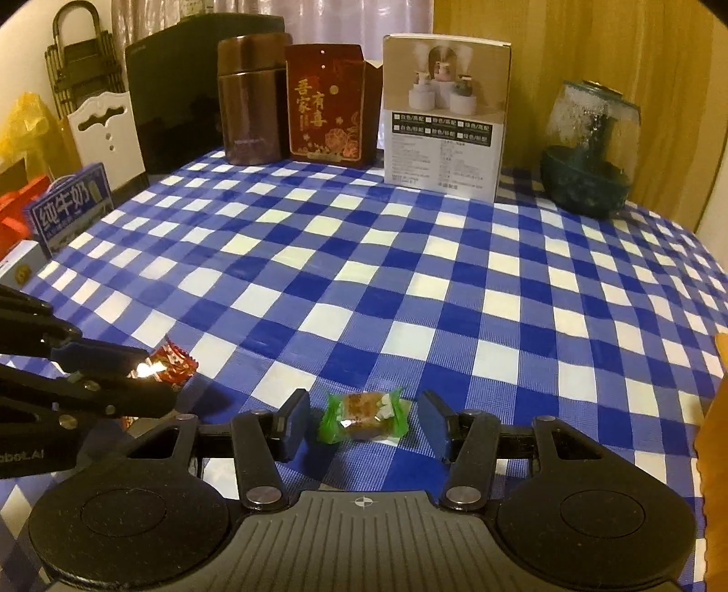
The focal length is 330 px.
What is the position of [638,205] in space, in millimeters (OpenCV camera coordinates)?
(448, -179, 394)

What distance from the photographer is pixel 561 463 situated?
0.204 ft

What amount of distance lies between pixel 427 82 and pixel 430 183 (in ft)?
0.391

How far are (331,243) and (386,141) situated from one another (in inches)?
6.40

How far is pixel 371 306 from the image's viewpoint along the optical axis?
22.8cm

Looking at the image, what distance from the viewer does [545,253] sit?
279 mm

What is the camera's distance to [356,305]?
22.9 cm

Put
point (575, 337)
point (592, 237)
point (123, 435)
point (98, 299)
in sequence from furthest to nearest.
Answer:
1. point (592, 237)
2. point (98, 299)
3. point (575, 337)
4. point (123, 435)

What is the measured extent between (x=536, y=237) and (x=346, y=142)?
26.0cm

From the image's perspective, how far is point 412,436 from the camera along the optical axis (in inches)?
6.20

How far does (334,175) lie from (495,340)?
0.297 metres

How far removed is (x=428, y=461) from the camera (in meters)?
0.148

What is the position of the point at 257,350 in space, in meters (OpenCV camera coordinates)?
(-0.063, 0.021, 0.199)

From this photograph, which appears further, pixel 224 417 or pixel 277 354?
pixel 277 354

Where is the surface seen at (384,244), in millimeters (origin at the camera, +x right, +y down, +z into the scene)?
(19, -60, 283)

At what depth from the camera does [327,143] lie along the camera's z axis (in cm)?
40.6

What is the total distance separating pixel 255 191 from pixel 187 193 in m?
0.097

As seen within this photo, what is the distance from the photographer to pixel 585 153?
0.299 meters

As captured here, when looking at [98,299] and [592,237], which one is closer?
[98,299]

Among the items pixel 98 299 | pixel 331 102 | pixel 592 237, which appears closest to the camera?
pixel 98 299

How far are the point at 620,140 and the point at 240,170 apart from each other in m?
0.491

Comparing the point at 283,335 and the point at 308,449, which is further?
the point at 283,335

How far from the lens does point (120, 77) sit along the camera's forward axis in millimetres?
1289
